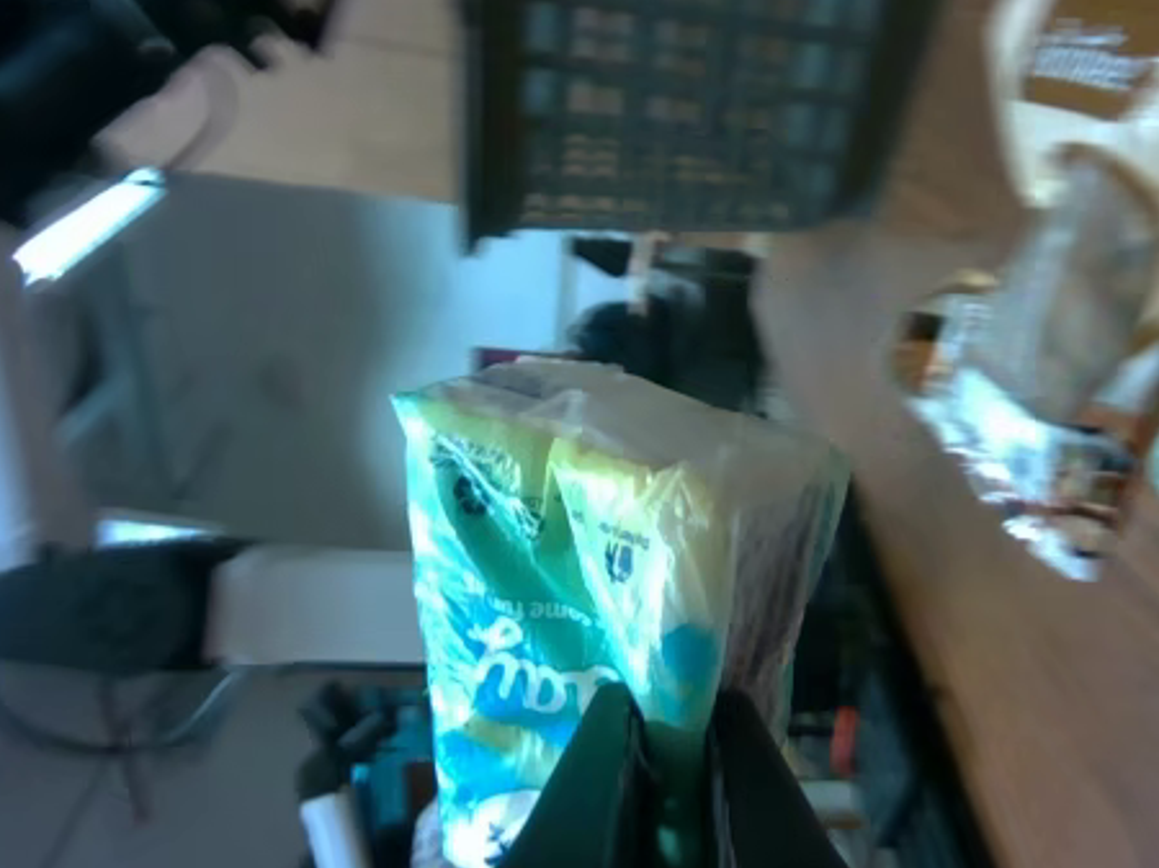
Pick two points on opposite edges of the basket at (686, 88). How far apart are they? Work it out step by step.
Physical size ≈ 27.0 cm
Edges: (467, 104), (900, 104)
Size in the image = 900 − 467 = 433 px
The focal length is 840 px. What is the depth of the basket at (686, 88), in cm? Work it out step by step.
Distance = focal length × physical size / size in the image = 840 × 27.0 / 433 = 52.4 cm
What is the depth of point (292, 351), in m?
4.163
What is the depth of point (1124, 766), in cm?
28.3
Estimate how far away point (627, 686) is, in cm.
8.9
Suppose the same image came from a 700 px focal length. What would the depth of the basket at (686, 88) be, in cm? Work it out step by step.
Distance = focal length × physical size / size in the image = 700 × 27.0 / 433 = 43.6 cm
